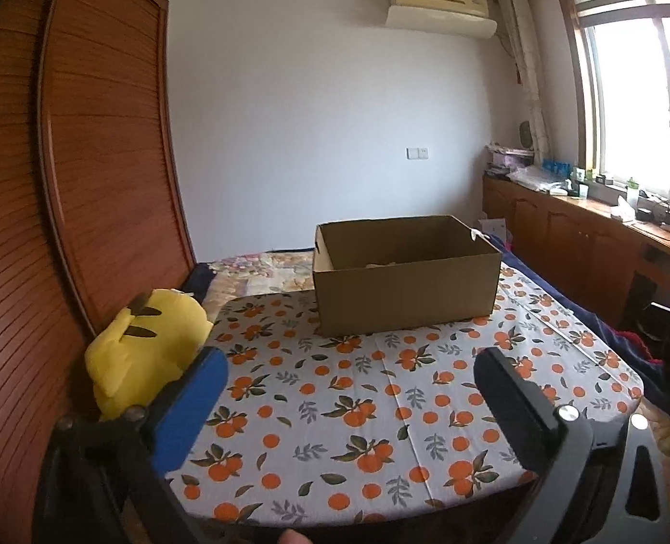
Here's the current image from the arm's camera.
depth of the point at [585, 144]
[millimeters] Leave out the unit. 1295
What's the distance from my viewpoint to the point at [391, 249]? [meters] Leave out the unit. 0.649
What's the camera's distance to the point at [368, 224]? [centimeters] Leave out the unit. 62.4
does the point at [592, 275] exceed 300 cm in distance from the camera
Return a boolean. false
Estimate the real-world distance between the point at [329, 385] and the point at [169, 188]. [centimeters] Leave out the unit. 109.4
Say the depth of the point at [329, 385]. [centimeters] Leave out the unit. 37.8
